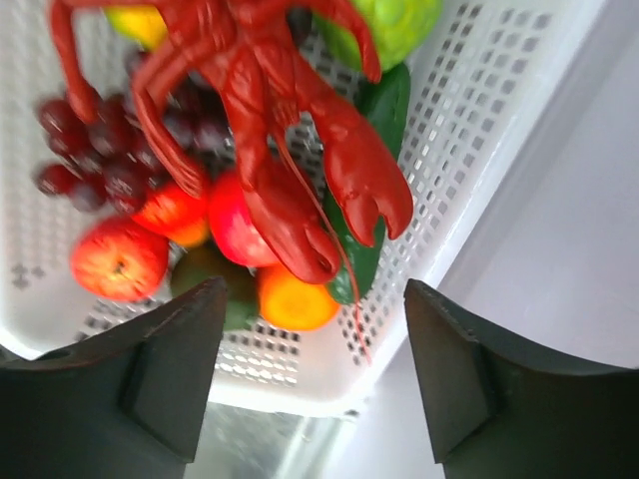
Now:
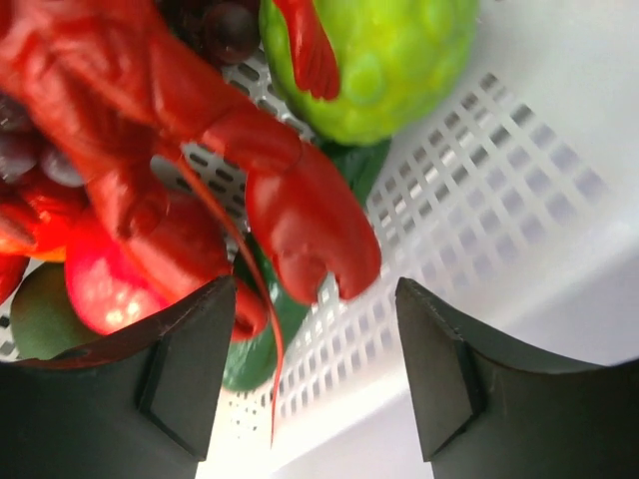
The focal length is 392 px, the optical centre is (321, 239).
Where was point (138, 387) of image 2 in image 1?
on the gripper
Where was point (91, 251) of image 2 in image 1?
[228, 209]
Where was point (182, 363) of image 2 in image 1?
on the gripper
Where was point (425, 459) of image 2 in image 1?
on the gripper
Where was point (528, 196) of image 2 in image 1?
[523, 57]
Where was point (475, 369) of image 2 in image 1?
on the gripper
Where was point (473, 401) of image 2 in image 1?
on the gripper
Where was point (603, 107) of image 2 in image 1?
out of view
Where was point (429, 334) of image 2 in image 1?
on the gripper
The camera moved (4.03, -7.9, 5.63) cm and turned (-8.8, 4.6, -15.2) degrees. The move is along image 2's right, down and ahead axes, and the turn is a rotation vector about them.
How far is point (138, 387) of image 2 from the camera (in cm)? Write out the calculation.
Same point in image 1: it moves with the camera, so can't triangulate
Estimated depth: about 7.2 cm
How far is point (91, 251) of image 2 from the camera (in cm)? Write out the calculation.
Same point in image 1: (228, 209)
Lens distortion: small
Without the rotation = (228, 209) rotated by (8.8, -4.6, 15.2) degrees = (211, 117)
Parallax in y = 117 - 251 = -134 px
Pixels from centre = 117 - 239 = -122 px
Depth = (focal length * move down - pixels from centre * move ahead) / parallax = (392 * (-7.9) - (-122) * 5.63) / (-134) = (-3096.8 - (-686.86)) / (-134) = -2409.94 / (-134) = 18.0 cm
